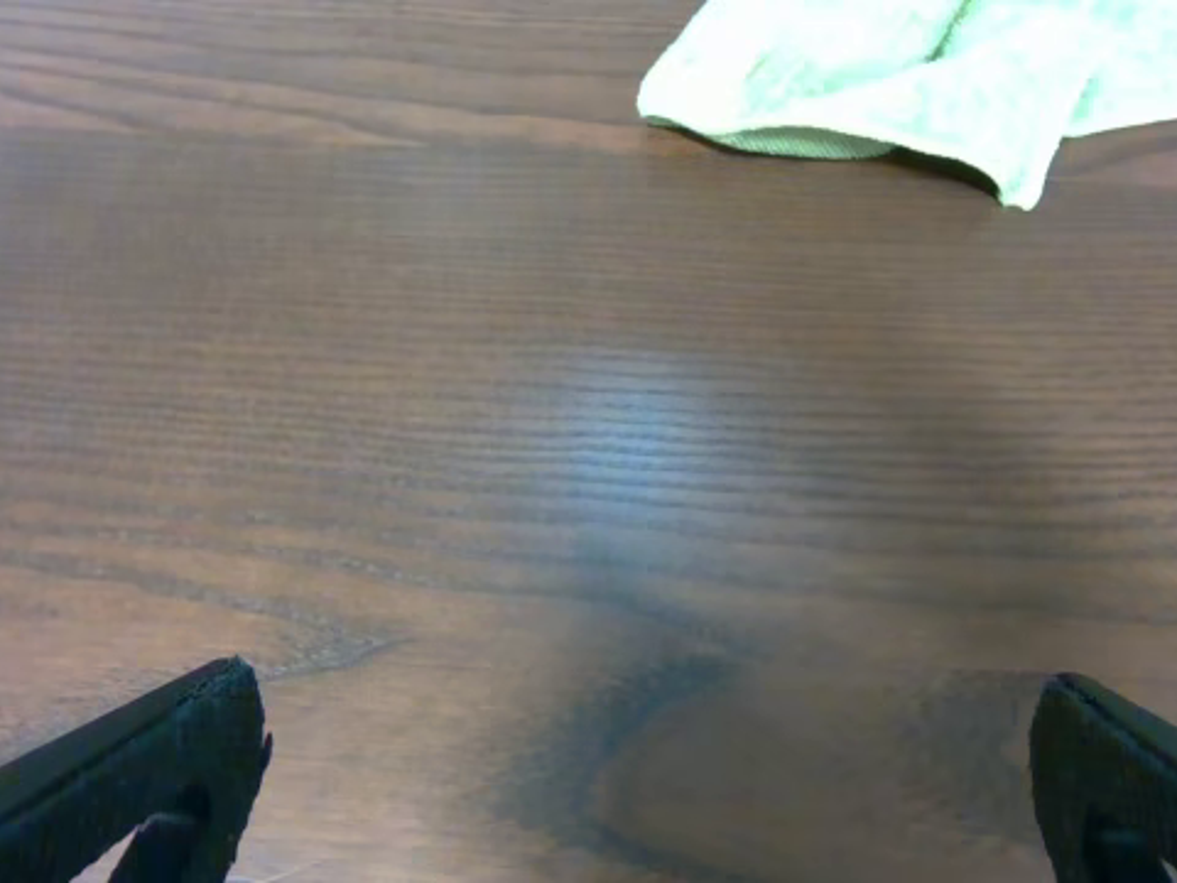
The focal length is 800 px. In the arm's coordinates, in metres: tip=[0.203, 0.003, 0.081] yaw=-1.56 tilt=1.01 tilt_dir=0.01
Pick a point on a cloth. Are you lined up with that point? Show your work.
Cloth: at (967, 82)
Where the gripper would land if it went straight down: (638, 831)
Gap right in the image ≈ 0.107 m
Gap up in the image ≈ 0.219 m
Image right, in the arm's axes = (cos(yaw), sin(yaw)) = (cos(-1.56), sin(-1.56)) = (0.011, -1.000)
Image up, in the arm's axes = (-sin(yaw), cos(yaw)) = (1.000, 0.011)
Move = gap right × image right + gap up × image up = 0.107 × (0.011, -1.000) + 0.219 × (1.000, 0.011) = (0.220, -0.105) m
Goal = tip + move = (0.203, 0.003) + (0.220, -0.105) = (0.423, -0.102) m
Distance to move = √(0.220² + (-0.105)²) = 0.244 m
Lined up (within 0.02 m)? 0.244 ≥ 0.02, so no
